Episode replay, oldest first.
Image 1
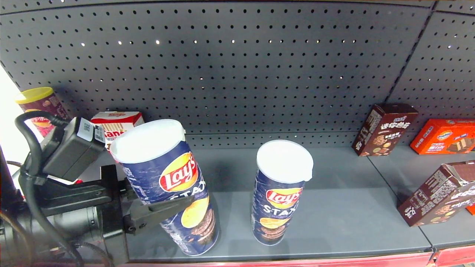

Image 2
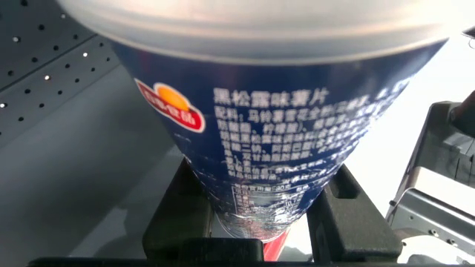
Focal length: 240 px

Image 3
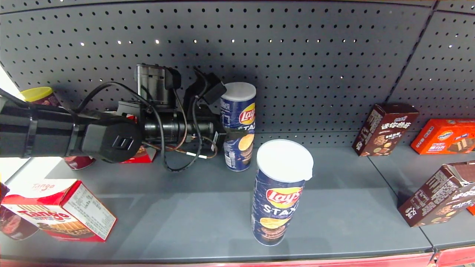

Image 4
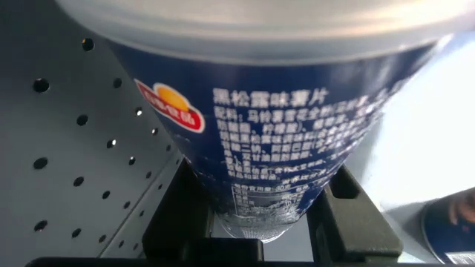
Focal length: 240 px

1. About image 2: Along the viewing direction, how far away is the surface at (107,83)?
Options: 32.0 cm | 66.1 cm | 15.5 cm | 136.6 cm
32.0 cm
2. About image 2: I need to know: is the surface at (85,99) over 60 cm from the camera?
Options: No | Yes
No
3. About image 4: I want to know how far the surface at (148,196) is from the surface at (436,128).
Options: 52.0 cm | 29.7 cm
29.7 cm
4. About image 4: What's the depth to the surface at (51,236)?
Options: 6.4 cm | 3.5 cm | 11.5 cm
11.5 cm
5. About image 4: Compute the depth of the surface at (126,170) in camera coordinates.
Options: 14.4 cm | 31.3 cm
14.4 cm
